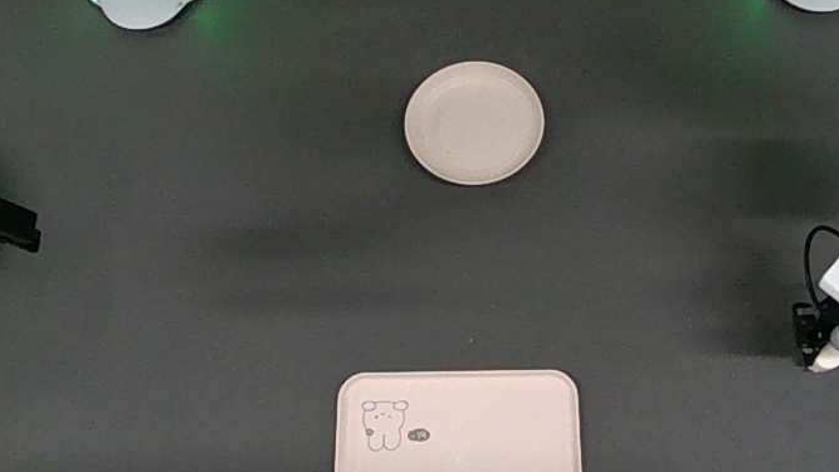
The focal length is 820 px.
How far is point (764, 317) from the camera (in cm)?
106.5
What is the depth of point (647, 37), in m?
1.223
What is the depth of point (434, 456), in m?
1.023
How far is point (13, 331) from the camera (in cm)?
110.6
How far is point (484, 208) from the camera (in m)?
1.141
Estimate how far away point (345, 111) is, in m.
1.202
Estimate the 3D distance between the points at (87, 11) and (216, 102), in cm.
27.9
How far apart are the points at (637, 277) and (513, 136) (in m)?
0.266
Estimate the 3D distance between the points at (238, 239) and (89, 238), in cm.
21.1
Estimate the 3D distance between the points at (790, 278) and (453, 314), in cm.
44.8
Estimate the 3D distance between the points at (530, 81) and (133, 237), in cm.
60.3
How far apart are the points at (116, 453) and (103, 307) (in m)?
0.200
